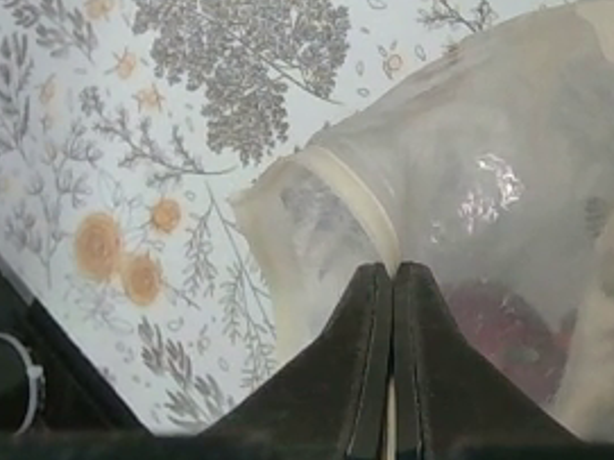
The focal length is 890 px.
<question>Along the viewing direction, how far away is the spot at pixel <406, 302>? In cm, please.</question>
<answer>12.3 cm or so.</answer>
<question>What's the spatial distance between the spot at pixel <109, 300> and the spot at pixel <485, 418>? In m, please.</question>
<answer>Estimated: 0.458 m.</answer>
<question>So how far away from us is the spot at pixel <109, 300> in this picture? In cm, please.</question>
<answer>52.4 cm or so.</answer>
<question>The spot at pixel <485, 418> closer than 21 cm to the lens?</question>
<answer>yes</answer>
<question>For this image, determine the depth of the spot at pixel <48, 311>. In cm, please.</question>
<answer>It's 55.6 cm away.</answer>
